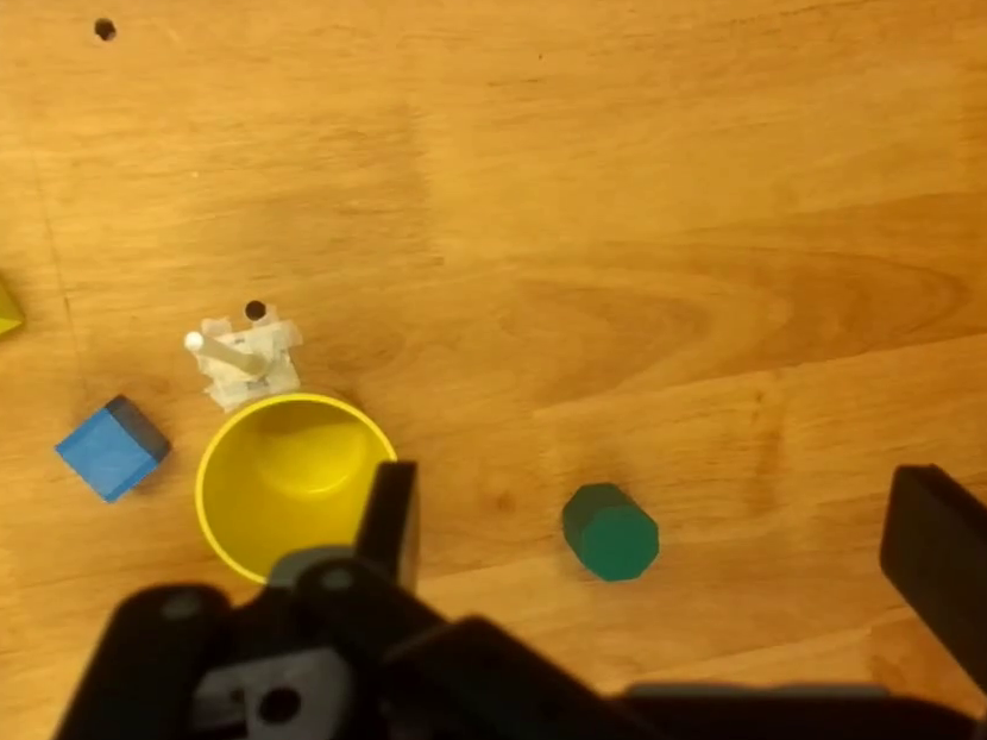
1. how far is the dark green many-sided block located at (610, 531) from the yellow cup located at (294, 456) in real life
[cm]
15.1cm.
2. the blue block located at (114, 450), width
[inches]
1.4in.
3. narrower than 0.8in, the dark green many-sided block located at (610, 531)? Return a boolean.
False
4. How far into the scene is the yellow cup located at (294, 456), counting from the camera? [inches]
16.0in.
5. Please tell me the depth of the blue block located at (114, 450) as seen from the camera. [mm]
374mm.
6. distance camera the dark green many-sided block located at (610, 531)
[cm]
40.6cm.
